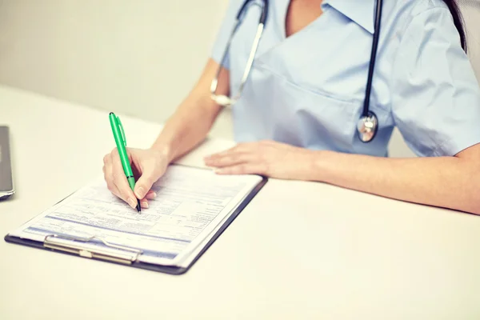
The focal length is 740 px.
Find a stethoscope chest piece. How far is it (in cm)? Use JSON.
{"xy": [367, 127], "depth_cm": 116.4}
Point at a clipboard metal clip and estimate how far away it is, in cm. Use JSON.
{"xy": [92, 252], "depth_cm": 90.0}
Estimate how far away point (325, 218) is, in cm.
100.7
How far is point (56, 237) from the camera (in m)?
0.925
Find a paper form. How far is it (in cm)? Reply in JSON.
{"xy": [157, 222], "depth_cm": 96.6}
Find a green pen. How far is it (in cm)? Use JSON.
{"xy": [122, 151], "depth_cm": 104.1}
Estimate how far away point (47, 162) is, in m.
1.173
